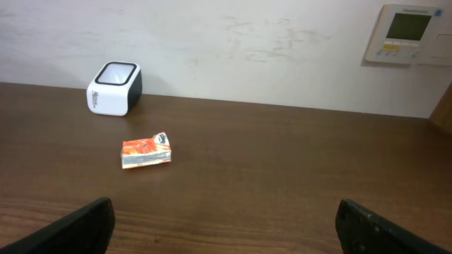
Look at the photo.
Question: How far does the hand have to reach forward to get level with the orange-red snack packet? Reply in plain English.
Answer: Only counting the approach direction, the orange-red snack packet is forward of the fingertip plane by 9.2 in.

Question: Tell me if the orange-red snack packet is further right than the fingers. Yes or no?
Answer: No.

